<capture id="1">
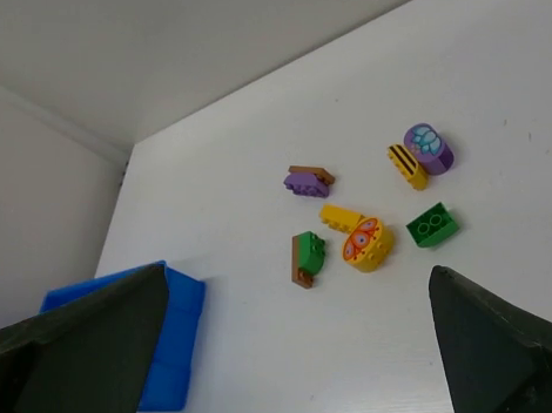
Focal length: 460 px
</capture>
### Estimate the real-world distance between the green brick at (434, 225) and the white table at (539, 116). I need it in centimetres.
17.0 centimeters

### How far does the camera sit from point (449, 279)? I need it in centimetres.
12.5 centimeters

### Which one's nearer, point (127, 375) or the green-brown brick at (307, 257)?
point (127, 375)

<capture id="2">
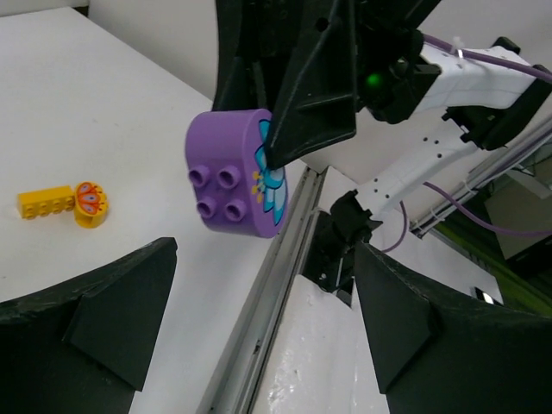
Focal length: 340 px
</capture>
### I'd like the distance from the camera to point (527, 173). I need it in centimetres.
78.7 centimeters

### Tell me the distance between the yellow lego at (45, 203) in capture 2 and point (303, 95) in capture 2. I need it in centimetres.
42.9 centimeters

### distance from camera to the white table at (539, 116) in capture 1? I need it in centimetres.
48.7 centimeters

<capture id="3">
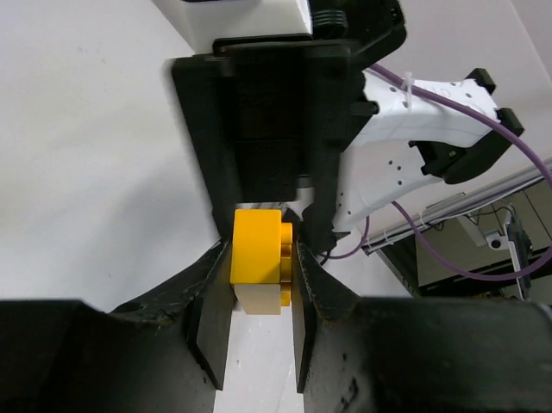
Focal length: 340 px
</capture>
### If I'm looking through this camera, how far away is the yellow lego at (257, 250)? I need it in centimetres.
13.4 centimeters

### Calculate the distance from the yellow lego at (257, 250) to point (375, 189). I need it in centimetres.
42.5 centimeters

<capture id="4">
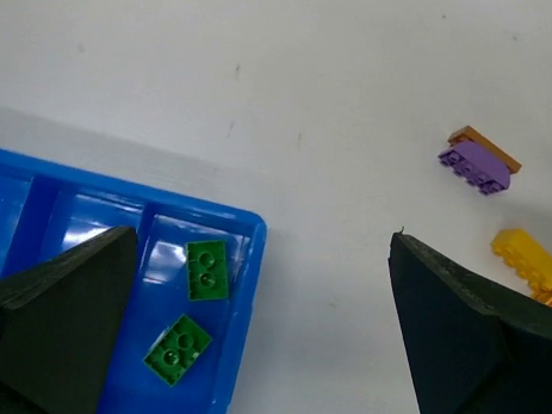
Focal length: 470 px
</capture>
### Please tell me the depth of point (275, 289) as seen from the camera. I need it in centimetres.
41.3 centimeters

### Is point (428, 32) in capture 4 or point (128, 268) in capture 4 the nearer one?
point (128, 268) in capture 4

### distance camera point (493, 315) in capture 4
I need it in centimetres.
8.0 centimeters

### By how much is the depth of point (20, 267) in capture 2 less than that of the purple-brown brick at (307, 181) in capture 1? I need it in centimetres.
22.1 centimeters

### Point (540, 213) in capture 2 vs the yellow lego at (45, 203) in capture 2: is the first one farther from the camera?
yep

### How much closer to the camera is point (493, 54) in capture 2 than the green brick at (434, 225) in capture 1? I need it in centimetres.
10.0 centimeters

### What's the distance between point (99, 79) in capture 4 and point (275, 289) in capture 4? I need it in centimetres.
24.4 centimeters

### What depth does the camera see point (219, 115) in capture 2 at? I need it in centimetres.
15.4 centimeters

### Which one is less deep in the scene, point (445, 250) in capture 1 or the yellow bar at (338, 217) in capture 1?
point (445, 250) in capture 1

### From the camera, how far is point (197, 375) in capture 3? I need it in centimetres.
8.3 centimeters

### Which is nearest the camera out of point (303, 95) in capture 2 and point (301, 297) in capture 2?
point (303, 95) in capture 2

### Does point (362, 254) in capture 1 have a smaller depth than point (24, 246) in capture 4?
nope

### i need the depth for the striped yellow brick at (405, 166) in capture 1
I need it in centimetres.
53.7 centimeters

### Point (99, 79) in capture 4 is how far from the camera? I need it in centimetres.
41.7 centimeters

